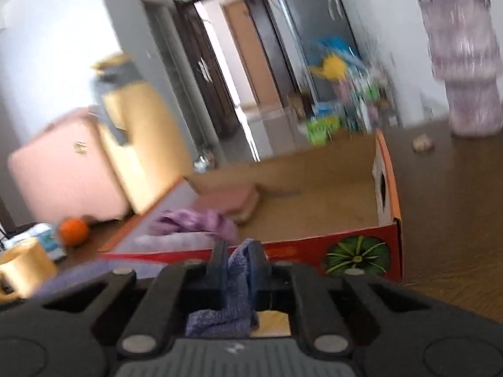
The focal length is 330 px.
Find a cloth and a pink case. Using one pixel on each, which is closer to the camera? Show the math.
Cloth: pixel (181, 219), depth ≈ 42.7 cm
Pink case: pixel (63, 174), depth ≈ 64.1 cm
Comparison: 42.7 < 64.1
Answer: cloth
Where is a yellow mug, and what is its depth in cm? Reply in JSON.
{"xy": [24, 265], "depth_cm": 45.7}
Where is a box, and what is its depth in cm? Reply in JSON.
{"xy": [329, 195], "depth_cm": 45.2}
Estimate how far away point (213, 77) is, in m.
4.62
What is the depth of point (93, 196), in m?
0.65
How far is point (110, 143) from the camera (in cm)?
55.9
